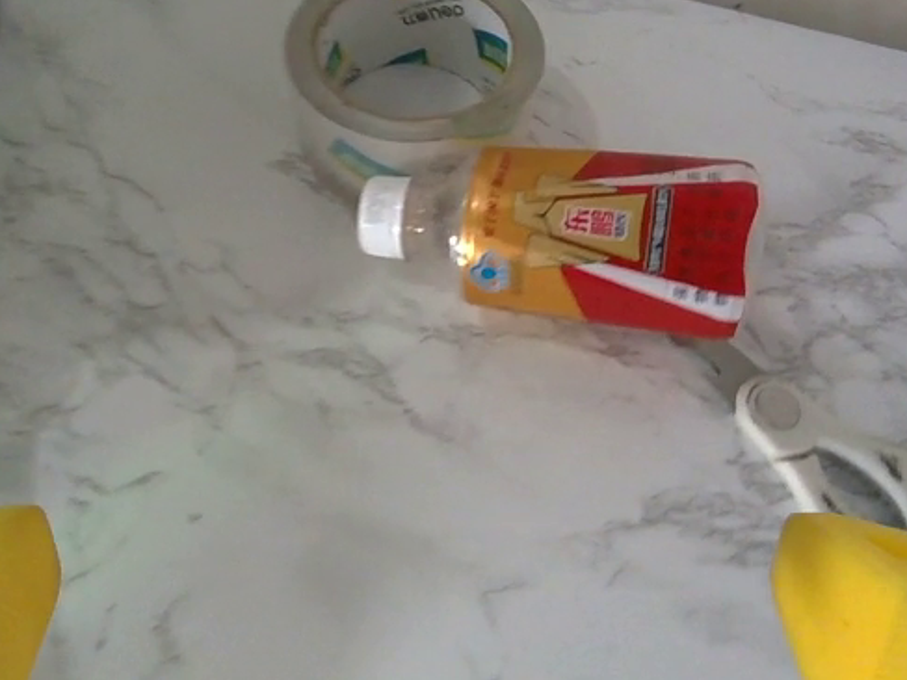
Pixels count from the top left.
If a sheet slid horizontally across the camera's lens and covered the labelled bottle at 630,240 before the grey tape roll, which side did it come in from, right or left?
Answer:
right
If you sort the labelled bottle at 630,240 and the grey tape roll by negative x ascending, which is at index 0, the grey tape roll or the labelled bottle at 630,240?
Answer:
the labelled bottle
